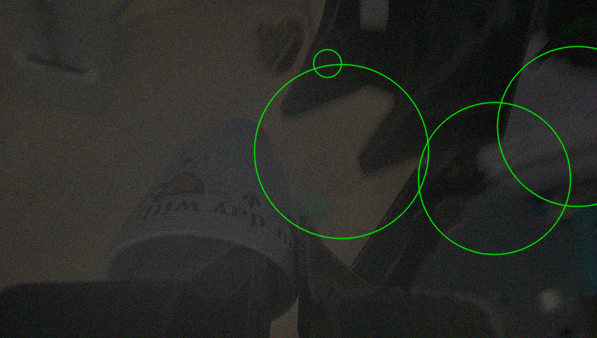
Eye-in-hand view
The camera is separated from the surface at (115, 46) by 40 centimetres.
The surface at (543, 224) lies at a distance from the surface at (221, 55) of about 85 centimetres.
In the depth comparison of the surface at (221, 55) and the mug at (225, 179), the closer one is the mug at (225, 179).
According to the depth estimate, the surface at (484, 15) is 13 centimetres from the camera.
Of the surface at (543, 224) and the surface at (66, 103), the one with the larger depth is the surface at (543, 224).
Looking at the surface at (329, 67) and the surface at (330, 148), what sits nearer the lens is the surface at (329, 67).
